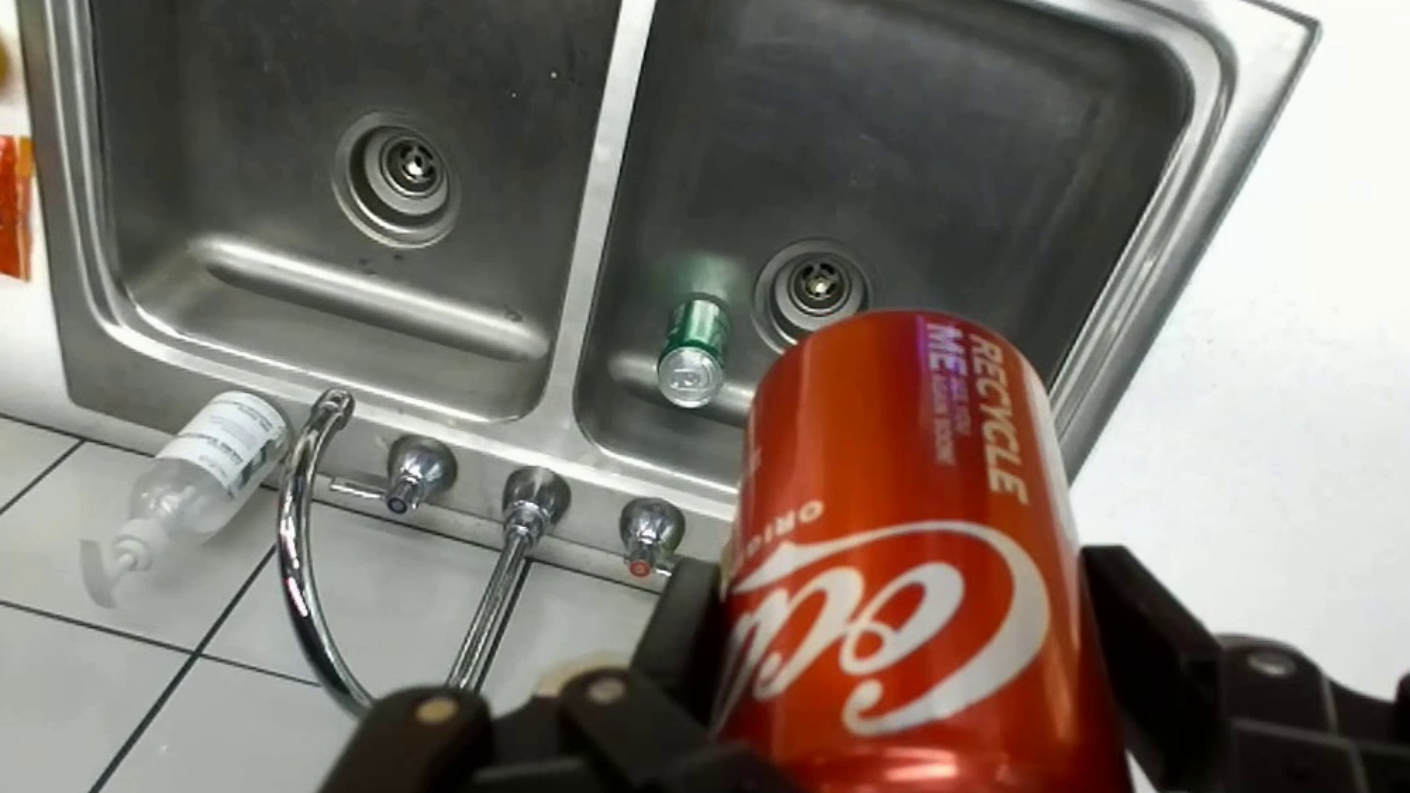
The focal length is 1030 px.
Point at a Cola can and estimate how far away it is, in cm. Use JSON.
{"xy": [912, 671], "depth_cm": 12.7}
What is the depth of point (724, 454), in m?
0.913
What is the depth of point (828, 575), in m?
0.141
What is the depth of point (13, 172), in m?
0.766
